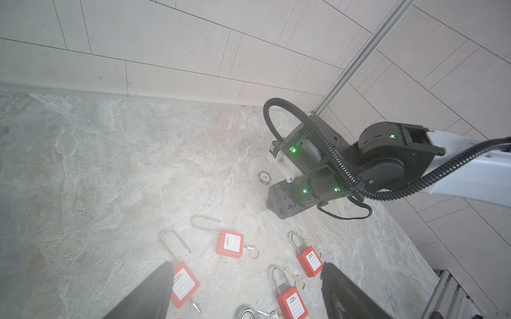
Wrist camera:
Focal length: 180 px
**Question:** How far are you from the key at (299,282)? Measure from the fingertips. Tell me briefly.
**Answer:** Measured from the fingertips, the key at (299,282) is 0.332m away.

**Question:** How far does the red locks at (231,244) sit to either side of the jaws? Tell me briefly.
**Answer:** The left/right gap between the gripper fingers and the red locks at (231,244) measures 0.025m left.

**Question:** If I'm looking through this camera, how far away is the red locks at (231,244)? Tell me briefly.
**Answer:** From where the picture was taken, the red locks at (231,244) is about 0.327m away.

